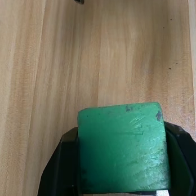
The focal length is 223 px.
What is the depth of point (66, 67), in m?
0.21
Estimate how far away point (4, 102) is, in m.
0.20
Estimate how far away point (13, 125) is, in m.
0.20
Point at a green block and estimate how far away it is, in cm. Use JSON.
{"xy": [122, 147], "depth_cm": 10.8}
